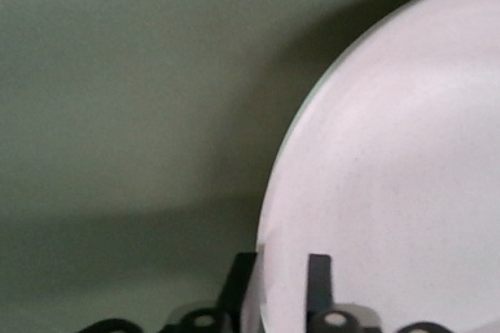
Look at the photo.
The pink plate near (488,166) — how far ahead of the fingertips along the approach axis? Estimated 4.9 centimeters.
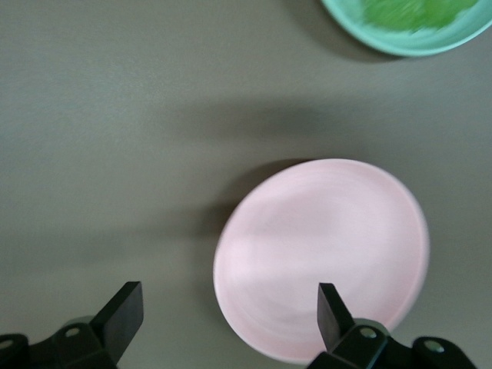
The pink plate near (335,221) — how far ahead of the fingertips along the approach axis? Estimated 12.4 centimeters.
